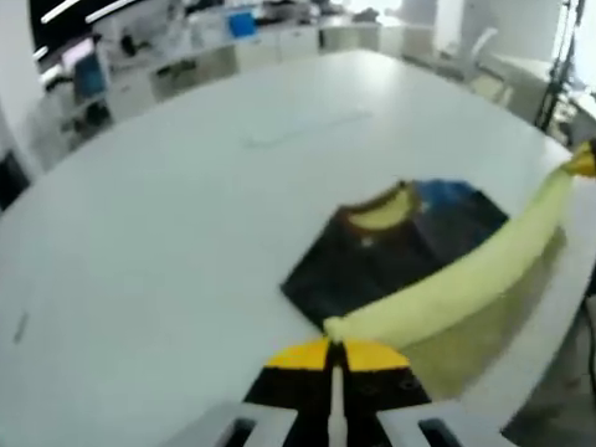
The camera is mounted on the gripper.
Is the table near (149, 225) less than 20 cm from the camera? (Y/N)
N.

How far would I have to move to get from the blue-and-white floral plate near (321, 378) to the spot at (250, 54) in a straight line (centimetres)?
I don't see the blue-and-white floral plate anywhere in the frame.

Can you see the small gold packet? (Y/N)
N.

